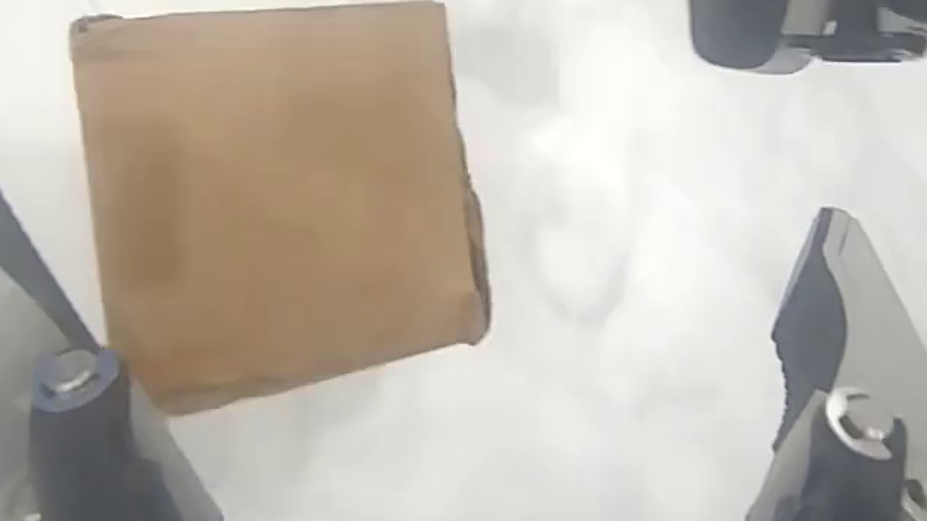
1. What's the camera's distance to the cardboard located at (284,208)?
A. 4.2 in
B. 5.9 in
B
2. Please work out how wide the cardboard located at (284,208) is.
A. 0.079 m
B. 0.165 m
A
